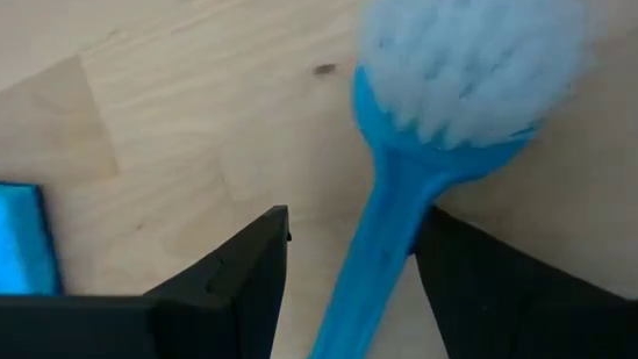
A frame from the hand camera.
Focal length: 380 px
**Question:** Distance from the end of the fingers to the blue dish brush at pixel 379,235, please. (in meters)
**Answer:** 0.013 meters.

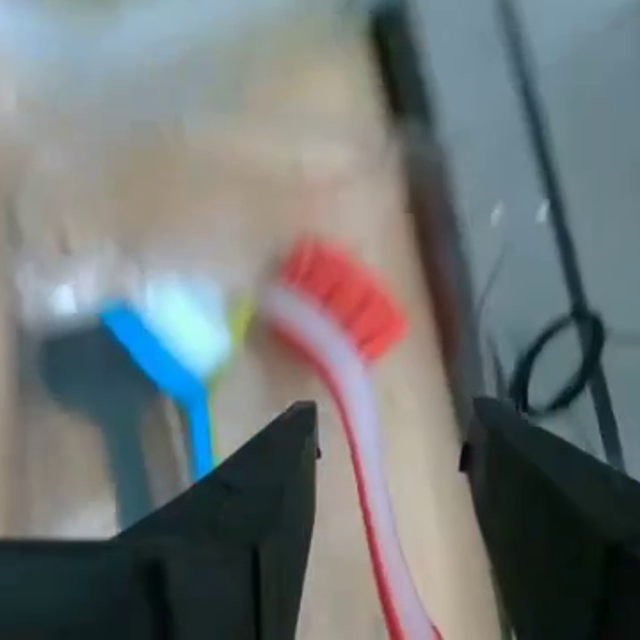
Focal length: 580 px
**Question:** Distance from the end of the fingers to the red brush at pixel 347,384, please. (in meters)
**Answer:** 0.133 meters.

